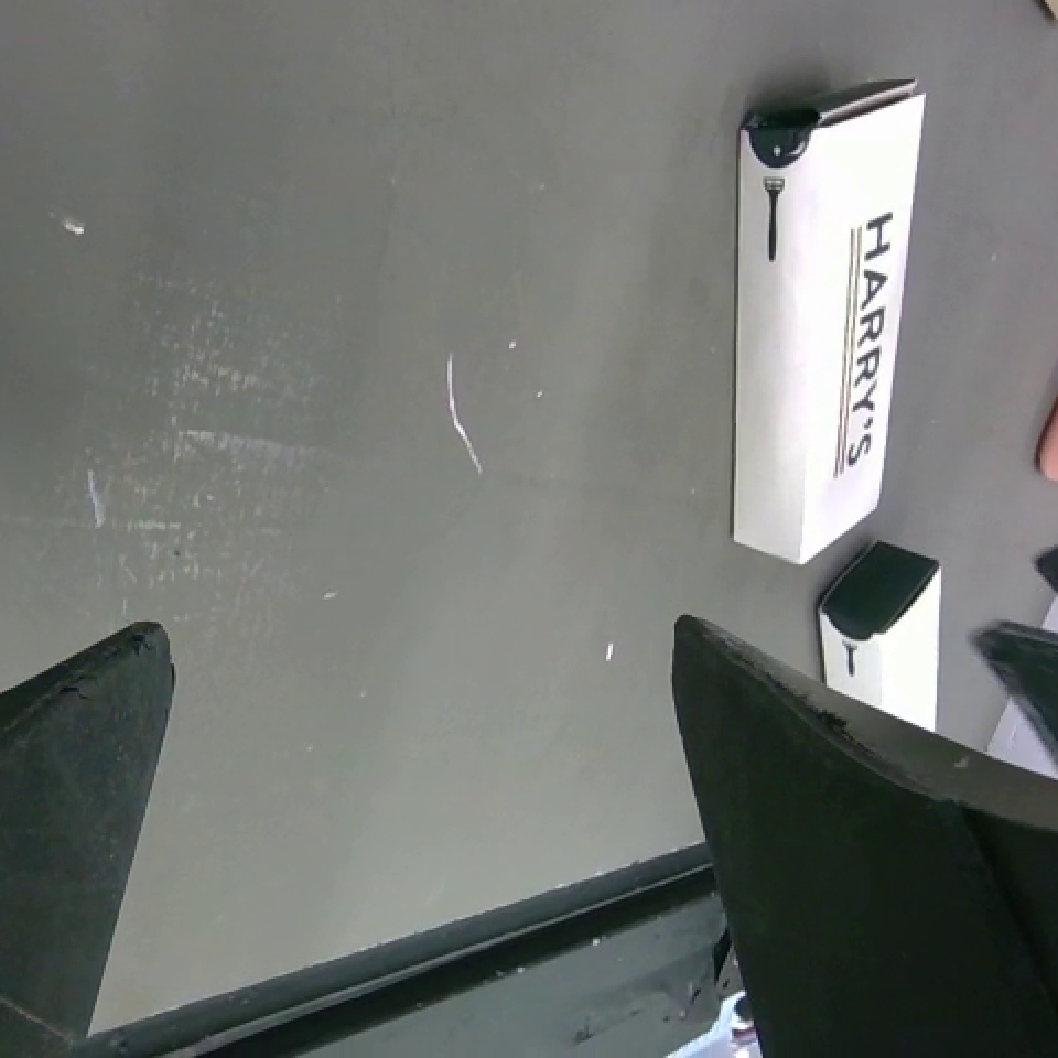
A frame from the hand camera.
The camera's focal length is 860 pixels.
If you measured the white box at pixel (829,159) with a tape, what would you get along its longest side? In inches, please. Answer in JSON.
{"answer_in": 6.7}
Looking at this photo, what's the depth of the white box at pixel (829,159)? In inches, please. Answer in JSON.
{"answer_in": 10.7}
